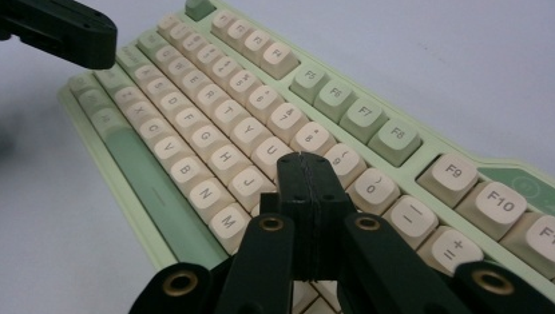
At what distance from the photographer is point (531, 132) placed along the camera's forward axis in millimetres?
169

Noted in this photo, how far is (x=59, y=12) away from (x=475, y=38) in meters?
0.26

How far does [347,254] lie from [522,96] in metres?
0.19

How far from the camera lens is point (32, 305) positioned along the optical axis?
14.8 cm

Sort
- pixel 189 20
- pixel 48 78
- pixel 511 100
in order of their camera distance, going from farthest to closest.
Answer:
pixel 48 78 > pixel 189 20 > pixel 511 100

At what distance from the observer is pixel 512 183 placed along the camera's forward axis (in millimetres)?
123

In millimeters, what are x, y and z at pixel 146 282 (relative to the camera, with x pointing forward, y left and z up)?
(148, 67, -65)

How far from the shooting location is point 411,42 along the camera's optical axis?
0.733 feet

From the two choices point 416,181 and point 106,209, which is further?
point 106,209

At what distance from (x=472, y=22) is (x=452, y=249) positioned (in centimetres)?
20.4

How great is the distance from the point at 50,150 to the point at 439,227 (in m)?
0.25

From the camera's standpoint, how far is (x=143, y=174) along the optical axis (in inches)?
5.97

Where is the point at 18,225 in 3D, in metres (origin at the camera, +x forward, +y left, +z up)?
(0.175, 0.158, -0.042)

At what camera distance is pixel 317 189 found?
80mm

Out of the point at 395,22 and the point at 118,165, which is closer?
the point at 118,165

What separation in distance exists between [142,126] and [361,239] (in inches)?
5.79

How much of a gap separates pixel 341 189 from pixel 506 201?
0.08 meters

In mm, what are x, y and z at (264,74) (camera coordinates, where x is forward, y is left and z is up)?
(180, 8, 51)

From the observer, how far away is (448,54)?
0.694 ft

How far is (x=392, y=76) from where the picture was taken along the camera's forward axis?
206mm

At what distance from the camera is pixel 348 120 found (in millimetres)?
146

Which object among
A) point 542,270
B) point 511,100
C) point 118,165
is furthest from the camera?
point 511,100
